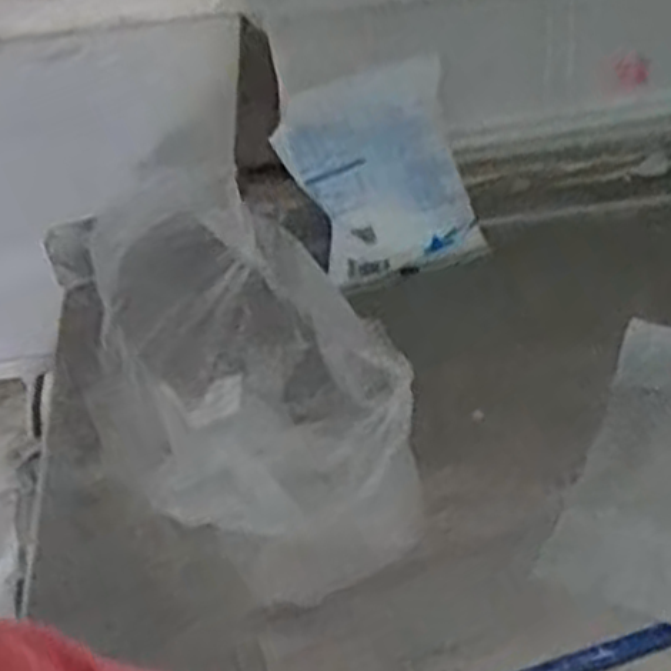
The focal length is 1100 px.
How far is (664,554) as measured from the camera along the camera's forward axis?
0.613 meters

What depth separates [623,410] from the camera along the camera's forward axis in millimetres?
693

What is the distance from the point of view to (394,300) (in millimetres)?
810

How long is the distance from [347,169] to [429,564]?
0.291 m

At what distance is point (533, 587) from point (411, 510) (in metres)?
0.119

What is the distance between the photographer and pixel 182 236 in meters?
0.728

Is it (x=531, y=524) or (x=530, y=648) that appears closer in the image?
(x=530, y=648)

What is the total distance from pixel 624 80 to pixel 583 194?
0.312 ft

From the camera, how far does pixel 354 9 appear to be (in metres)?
0.714

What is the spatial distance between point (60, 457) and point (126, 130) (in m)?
0.604

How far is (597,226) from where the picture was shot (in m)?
0.818

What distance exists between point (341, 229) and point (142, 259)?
0.469 feet

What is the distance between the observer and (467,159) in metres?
0.795

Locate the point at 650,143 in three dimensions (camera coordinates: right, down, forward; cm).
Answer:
(23.5, -14.4, 80.4)

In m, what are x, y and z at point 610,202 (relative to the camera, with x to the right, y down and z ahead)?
(0.211, -0.102, 0.828)

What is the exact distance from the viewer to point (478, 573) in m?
0.622

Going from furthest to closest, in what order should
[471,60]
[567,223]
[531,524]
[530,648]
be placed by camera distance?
[567,223], [471,60], [531,524], [530,648]

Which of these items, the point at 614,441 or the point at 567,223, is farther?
the point at 567,223

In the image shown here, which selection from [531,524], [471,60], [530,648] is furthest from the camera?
[471,60]

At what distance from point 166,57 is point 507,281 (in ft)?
1.873

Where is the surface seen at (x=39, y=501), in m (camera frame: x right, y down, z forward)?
(-0.197, 0.111, 0.754)

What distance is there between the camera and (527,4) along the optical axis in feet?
2.353

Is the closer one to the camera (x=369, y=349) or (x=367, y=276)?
(x=369, y=349)
